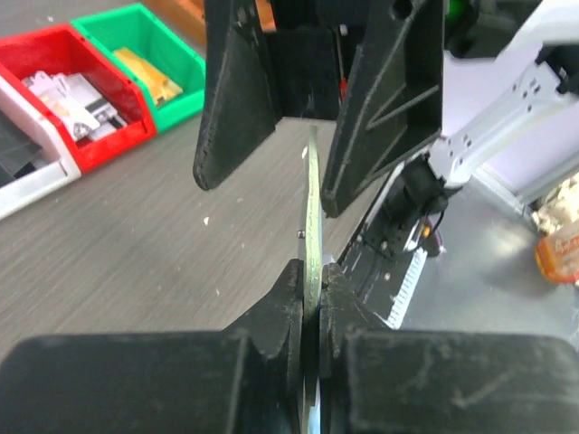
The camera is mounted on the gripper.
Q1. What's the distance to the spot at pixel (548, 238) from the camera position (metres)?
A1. 0.779 m

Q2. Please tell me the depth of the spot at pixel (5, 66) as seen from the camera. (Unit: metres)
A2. 0.515 m

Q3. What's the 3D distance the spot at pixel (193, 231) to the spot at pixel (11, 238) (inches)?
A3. 8.0 in

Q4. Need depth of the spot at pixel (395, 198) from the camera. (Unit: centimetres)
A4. 66.9 cm

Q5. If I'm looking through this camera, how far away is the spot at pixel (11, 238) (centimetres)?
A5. 46.5 cm

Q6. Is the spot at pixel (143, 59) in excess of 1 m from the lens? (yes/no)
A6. No

